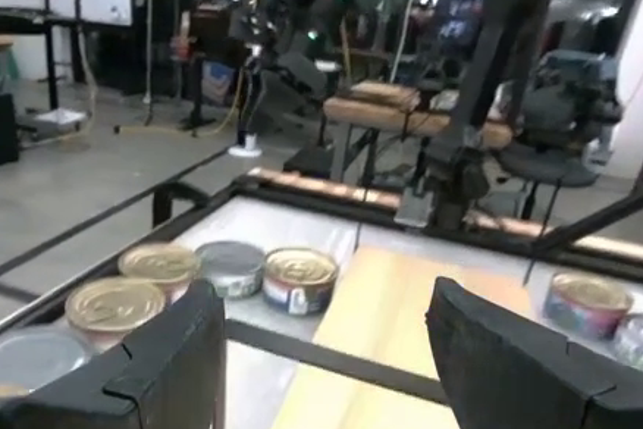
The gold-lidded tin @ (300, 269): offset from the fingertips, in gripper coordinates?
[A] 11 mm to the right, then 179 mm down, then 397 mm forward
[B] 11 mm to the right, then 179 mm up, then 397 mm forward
A
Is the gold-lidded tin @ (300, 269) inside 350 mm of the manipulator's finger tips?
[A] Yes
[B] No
B
